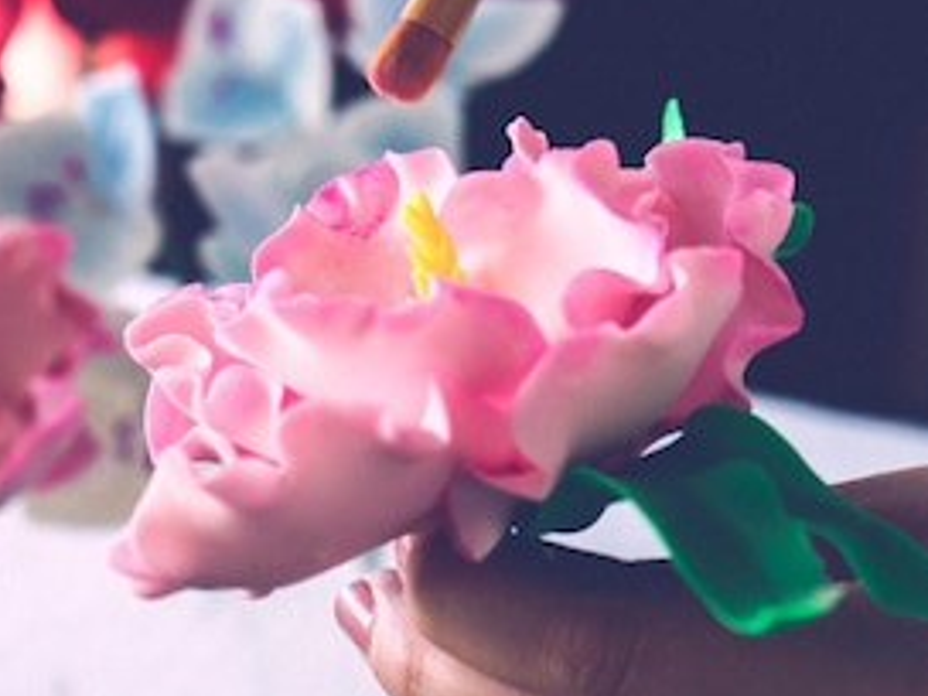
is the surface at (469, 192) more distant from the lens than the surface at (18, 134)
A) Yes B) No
B) No
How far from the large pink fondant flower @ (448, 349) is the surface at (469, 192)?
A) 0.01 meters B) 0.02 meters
B) 0.02 meters
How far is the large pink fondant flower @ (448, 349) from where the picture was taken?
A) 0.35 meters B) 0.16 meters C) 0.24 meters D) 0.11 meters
A) 0.35 meters
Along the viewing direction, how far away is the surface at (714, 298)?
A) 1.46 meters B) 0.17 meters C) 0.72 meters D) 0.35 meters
D) 0.35 meters
